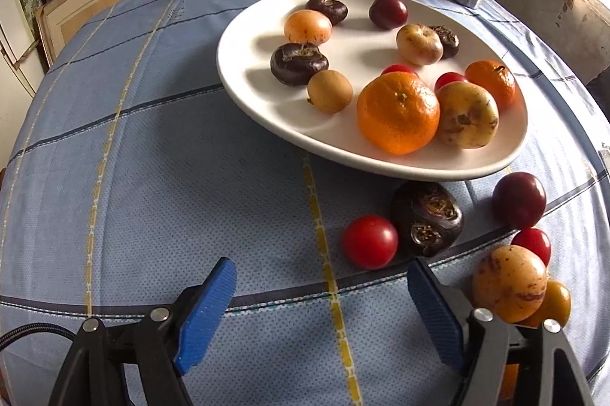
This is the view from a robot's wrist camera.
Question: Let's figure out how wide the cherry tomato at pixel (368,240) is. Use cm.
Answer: 2.7 cm wide.

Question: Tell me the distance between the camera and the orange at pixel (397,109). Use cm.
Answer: Roughly 12.4 cm from the viewpoint.

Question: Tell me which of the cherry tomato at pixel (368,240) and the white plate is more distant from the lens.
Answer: The white plate.

